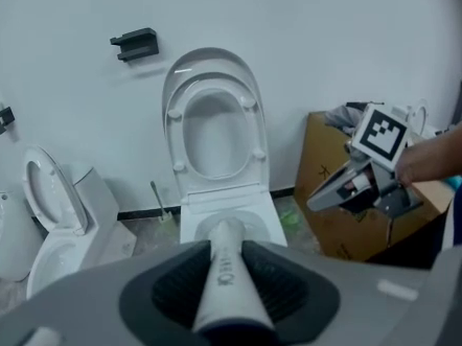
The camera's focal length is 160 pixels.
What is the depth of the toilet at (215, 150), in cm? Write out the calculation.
Physical size ~ 36.2 cm
Edges: (169, 157), (267, 143)
Size in the image = sqrt((267 - 169)**2 + (157 - 143)**2) = 99 px
Distance = focal length * physical size / size in the image = 160 * 36.2 / 99 = 58.5 cm
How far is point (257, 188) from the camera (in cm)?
64.4
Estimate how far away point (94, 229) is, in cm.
61.1
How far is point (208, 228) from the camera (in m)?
0.619
